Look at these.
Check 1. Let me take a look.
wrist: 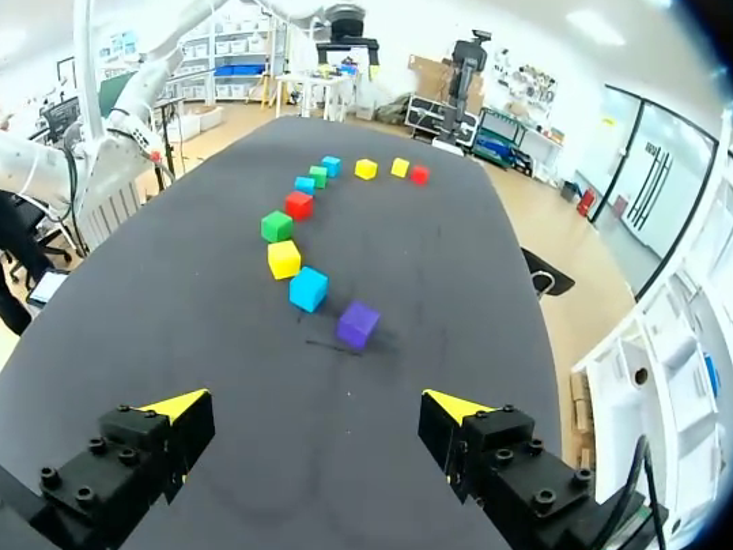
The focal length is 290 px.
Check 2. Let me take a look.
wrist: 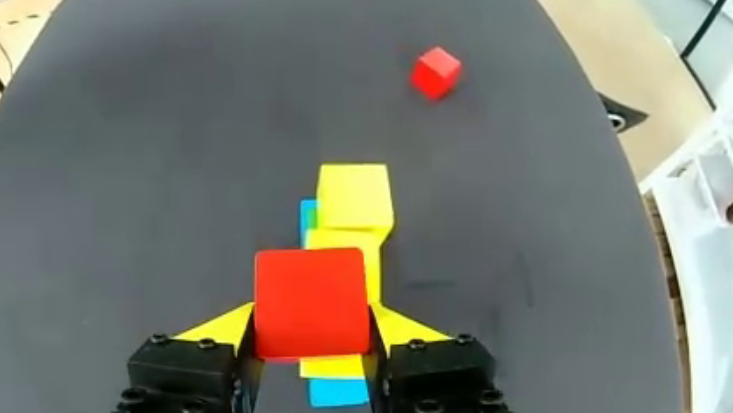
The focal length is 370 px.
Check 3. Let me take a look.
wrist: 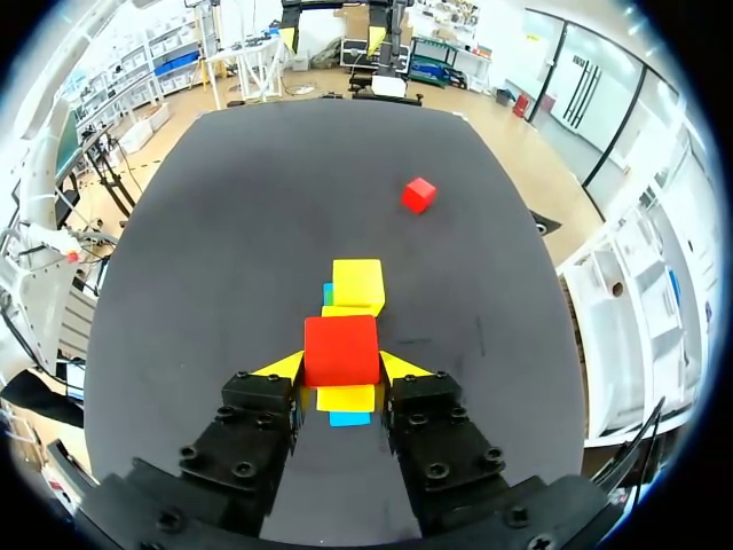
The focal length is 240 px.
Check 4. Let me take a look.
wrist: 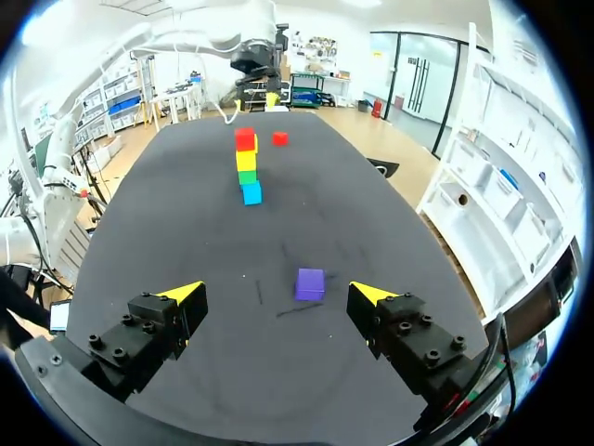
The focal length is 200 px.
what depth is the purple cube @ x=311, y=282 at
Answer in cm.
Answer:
20.9 cm
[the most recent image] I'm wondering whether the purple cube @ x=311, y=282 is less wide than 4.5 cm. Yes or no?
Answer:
yes
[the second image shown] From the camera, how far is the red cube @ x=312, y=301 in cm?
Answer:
10.0 cm
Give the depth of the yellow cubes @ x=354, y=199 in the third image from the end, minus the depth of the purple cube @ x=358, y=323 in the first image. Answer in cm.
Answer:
-11.3 cm
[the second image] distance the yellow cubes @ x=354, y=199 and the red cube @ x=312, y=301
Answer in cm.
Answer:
6.3 cm
